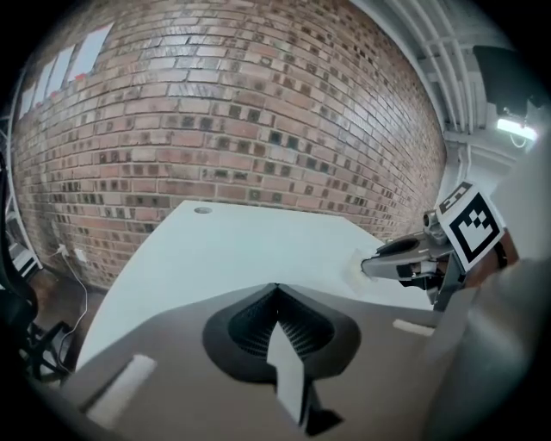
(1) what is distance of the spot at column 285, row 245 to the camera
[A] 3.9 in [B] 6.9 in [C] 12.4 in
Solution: C
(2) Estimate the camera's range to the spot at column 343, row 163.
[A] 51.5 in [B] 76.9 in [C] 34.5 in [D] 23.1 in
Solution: D
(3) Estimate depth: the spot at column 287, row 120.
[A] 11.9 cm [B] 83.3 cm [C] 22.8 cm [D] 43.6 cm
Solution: D
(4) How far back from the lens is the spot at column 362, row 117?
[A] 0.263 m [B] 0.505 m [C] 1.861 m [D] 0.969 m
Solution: B
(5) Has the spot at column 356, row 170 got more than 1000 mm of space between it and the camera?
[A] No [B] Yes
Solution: A
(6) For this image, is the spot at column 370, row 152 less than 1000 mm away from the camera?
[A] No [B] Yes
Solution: B
